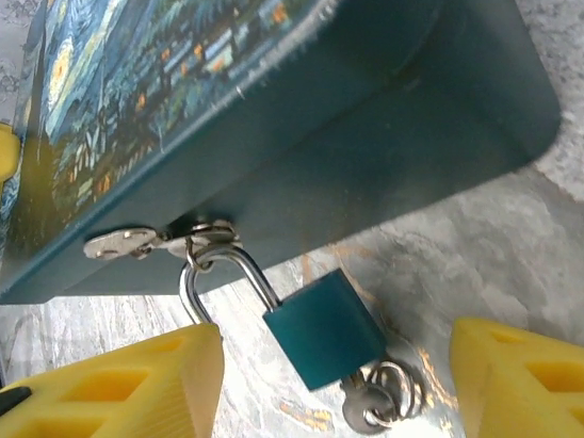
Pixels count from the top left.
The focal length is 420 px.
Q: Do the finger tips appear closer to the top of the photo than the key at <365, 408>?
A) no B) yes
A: B) yes
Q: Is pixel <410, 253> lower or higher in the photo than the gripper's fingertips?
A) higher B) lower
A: A) higher
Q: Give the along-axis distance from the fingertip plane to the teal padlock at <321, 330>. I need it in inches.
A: 0.4 in.
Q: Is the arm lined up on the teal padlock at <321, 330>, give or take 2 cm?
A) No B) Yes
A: B) Yes
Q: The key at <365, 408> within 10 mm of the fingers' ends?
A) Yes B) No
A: B) No
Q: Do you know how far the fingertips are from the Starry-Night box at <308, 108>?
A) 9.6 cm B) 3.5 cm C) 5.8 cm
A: C) 5.8 cm
